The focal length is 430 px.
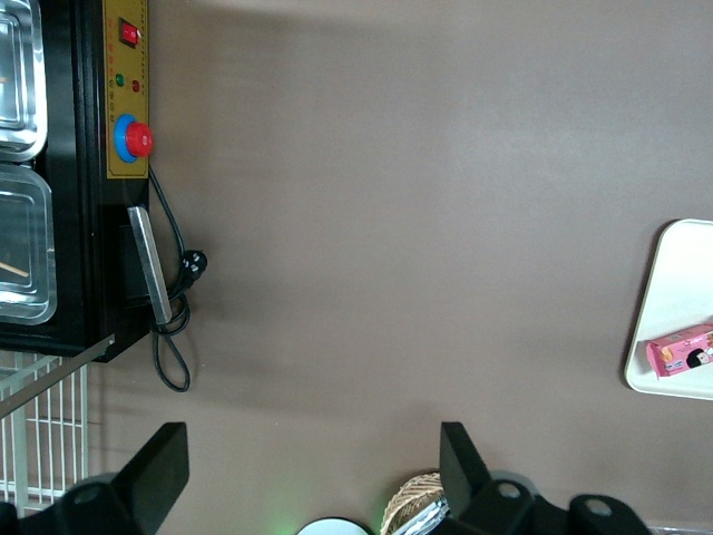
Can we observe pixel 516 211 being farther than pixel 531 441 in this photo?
No

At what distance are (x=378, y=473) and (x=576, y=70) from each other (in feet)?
2.088

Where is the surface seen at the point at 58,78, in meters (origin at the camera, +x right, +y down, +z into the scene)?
(-0.304, -0.196, 0.433)

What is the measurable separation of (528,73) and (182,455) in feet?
1.903

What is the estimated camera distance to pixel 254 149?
0.578 metres

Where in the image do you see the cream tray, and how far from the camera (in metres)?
(674, 318), 0.602 metres

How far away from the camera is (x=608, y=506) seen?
0.291 feet

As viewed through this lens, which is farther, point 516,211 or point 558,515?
point 516,211

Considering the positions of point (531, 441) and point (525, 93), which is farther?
point (531, 441)

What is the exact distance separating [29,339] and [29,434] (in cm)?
28.3

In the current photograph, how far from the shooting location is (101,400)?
2.217 ft

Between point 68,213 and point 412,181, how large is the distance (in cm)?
40.4

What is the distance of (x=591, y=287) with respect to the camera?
23.63 inches

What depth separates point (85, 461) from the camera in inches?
27.69

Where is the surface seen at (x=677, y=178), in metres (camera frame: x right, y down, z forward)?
(0.418, -0.124, 0.564)

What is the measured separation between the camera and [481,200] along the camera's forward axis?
58.0 cm

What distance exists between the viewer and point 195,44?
552mm

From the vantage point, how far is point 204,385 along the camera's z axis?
662 mm
